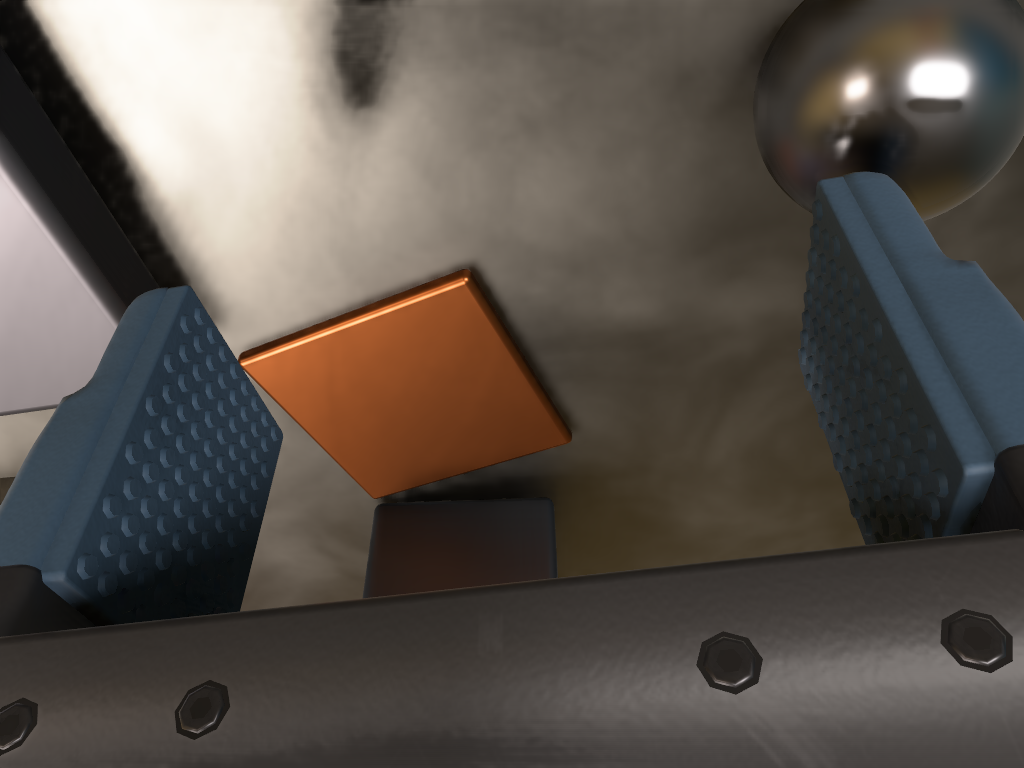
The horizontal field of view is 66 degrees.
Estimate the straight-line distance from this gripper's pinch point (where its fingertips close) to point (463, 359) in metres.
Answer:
0.079

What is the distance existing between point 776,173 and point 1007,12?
1.56 inches

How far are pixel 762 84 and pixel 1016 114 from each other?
3.9 cm

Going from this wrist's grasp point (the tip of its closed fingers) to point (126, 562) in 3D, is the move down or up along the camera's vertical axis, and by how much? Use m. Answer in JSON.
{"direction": "down", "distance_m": 0.032}

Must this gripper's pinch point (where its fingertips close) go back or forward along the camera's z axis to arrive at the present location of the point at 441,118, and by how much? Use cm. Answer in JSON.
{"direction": "forward", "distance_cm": 3.4}

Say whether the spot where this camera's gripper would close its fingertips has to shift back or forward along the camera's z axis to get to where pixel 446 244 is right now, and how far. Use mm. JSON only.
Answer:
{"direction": "forward", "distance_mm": 57}

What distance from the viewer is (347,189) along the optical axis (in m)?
0.177

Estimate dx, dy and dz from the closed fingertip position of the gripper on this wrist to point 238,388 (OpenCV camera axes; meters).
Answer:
(-0.047, 0.011, 0.004)

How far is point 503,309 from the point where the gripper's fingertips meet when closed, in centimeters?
7.2

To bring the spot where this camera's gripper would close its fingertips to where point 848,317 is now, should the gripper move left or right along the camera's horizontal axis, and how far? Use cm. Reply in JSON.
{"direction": "right", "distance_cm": 4.4}

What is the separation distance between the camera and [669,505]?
0.267 meters

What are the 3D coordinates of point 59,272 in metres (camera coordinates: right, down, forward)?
(-0.096, -0.024, 0.168)

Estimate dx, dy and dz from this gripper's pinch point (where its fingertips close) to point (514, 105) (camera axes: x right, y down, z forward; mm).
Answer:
(1, -48, 32)

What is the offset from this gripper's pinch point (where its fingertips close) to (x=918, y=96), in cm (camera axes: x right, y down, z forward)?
(6.1, -3.3, -1.3)

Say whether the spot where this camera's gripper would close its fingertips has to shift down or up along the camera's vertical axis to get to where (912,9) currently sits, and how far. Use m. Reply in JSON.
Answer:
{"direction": "up", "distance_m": 0.046}

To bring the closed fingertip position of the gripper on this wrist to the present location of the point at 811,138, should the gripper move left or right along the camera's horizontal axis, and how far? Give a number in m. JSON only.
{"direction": "right", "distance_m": 0.049}

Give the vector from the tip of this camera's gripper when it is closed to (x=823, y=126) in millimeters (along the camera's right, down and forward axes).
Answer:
(50, -31, -5)

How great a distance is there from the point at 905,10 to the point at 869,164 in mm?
22

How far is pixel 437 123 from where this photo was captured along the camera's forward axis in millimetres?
166

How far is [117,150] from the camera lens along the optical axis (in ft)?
0.556
